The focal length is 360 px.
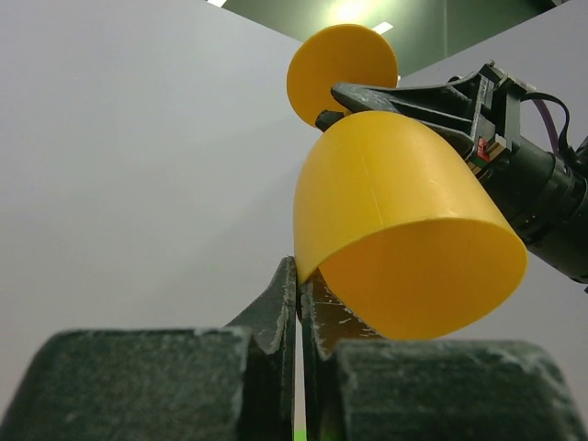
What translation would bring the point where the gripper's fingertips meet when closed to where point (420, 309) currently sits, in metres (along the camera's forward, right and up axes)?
(0.023, 0.058, -0.023)

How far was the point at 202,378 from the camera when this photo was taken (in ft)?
0.10

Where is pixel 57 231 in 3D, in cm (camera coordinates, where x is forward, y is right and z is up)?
(53.1, -36.1, -1.5)

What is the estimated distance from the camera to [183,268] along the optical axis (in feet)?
2.10

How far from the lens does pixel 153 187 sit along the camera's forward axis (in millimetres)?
614

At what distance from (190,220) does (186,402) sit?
0.65 m

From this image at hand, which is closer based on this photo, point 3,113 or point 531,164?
point 531,164

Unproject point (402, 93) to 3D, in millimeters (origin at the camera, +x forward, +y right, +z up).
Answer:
(216, 63, 77)

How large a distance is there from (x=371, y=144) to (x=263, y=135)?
630 mm

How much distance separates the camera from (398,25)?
224.3 centimetres

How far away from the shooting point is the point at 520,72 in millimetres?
714

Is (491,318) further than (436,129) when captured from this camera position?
Yes

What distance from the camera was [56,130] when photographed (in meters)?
0.53

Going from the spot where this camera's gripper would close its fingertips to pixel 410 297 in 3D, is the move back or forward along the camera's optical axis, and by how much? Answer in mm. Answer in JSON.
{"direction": "forward", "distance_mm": 30}

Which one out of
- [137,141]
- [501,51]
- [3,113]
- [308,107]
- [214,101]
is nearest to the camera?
[308,107]

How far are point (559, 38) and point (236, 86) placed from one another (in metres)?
0.62

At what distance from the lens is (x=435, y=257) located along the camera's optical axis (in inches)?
7.02

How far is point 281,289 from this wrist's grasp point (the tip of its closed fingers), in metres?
0.04

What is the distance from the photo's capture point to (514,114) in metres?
0.22

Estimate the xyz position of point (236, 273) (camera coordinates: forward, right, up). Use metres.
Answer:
(0.702, -0.121, -0.102)

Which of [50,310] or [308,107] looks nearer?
[308,107]

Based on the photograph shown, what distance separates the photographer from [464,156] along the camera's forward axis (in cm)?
19.0

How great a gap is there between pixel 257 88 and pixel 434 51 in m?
1.64

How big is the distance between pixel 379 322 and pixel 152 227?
525 mm

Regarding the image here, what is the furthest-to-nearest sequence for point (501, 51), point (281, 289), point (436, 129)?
point (501, 51), point (436, 129), point (281, 289)

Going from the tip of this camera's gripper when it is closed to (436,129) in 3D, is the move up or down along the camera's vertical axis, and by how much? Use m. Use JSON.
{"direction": "up", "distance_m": 0.069}

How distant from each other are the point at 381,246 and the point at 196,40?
2.067ft
